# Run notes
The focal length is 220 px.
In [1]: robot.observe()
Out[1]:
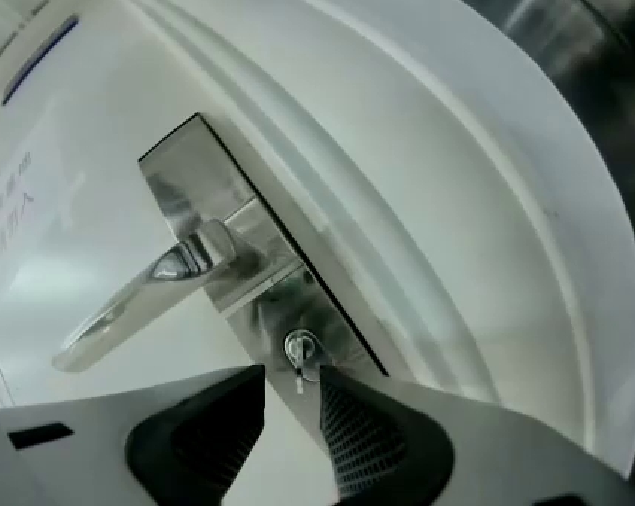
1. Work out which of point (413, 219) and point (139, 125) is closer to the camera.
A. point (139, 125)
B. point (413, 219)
B
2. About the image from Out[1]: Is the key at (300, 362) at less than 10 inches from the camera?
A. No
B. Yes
B
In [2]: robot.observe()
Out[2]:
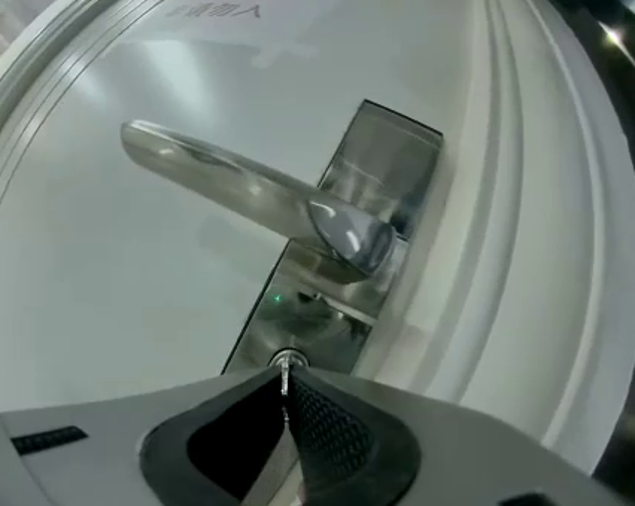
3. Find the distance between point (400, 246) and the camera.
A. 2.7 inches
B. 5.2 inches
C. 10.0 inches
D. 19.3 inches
B
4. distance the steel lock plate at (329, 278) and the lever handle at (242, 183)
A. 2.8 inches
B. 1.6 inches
A
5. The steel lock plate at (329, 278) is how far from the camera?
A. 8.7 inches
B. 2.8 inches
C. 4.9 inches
C
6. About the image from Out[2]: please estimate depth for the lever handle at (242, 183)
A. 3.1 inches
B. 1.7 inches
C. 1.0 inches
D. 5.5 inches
A
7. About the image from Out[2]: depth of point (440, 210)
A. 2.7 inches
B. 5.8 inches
B
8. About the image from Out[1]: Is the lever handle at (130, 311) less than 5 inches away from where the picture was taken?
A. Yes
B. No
A
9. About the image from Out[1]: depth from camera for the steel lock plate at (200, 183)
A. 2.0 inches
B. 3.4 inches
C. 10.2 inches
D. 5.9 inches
D
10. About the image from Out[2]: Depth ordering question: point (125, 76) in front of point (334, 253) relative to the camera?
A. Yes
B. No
B
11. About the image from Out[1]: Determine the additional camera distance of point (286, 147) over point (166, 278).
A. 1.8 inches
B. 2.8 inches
A
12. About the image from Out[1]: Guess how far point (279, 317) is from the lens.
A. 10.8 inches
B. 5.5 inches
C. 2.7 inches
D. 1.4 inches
B
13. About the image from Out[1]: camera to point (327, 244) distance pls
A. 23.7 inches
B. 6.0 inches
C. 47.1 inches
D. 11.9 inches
B
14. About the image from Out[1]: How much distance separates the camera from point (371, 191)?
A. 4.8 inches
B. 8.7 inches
A
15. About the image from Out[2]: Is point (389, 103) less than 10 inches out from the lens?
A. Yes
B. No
A
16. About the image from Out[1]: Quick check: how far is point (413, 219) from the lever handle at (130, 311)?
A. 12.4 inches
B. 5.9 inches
B
